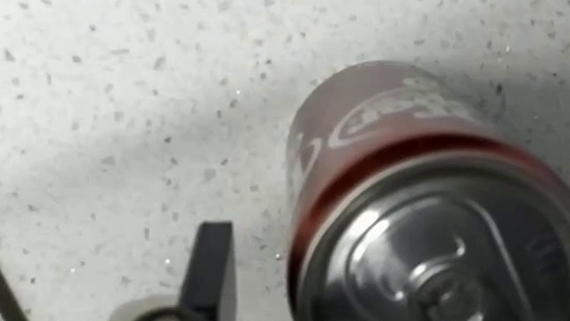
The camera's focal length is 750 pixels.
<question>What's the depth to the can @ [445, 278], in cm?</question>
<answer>13.7</answer>
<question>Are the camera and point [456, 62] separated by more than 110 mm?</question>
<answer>yep</answer>
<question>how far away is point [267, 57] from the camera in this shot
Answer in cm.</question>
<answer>21.6</answer>
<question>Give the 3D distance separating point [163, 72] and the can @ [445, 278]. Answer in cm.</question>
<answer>11.3</answer>
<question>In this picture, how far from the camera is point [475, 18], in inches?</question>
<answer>8.5</answer>
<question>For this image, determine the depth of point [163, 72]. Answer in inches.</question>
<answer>8.5</answer>
